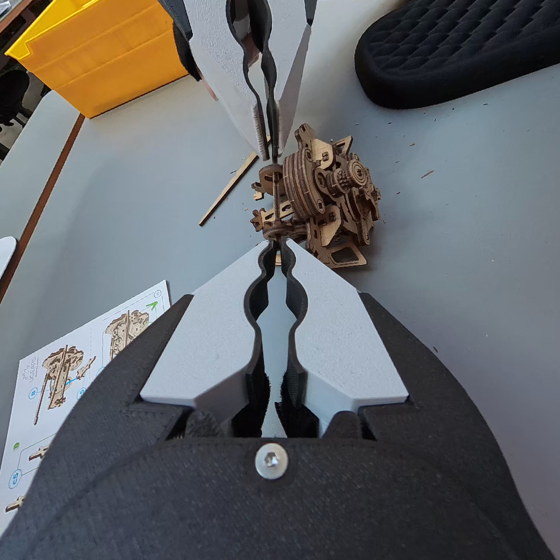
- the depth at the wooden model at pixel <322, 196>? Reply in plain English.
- It's about 134 millimetres away.
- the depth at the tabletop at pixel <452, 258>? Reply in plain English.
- It's about 152 millimetres away.
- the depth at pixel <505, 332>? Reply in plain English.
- It's about 130 millimetres away.
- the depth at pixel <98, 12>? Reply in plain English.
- It's about 298 millimetres away.
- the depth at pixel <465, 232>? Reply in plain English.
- It's about 156 millimetres away.
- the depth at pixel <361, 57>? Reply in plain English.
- It's about 230 millimetres away.
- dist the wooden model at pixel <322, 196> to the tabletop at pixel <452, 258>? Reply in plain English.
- My estimate is 81 millimetres.
